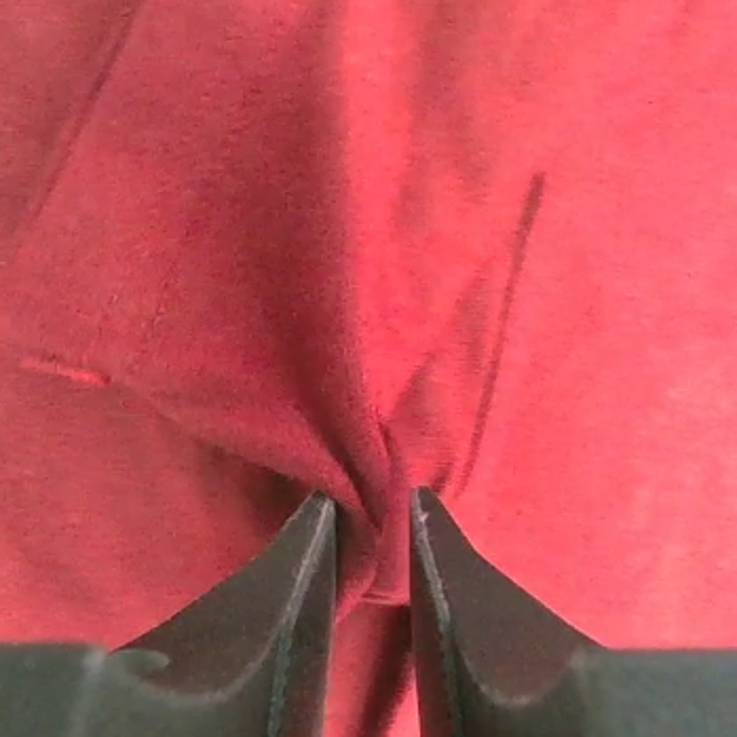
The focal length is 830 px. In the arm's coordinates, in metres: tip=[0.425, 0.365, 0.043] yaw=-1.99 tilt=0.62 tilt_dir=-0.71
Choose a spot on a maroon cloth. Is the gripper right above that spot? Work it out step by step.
Maroon cloth: pixel (140, 214)
Where the gripper would land: (370, 502)
Error right in the picture ≈ -0.037 m
Error up in the picture ≈ 0.050 m
Picture right, in the arm's axes = (cos(yaw), sin(yaw)) = (cos(-1.99), sin(-1.99)) = (-0.407, -0.913)
Picture up, in the arm's axes = (-sin(yaw), cos(yaw)) = (0.913, -0.407)
Move = error right × picture right + error up × picture up = -0.037 × (-0.407, -0.913) + 0.050 × (0.913, -0.407) = (0.061, 0.013) m
Goal = tip + move = (0.425, 0.365) + (0.061, 0.013) = (0.486, 0.378) m
Distance to move = √(0.061² + 0.013²) = 0.062 m
Lined up (within 0.02 m)? 0.062 ≥ 0.02, so no
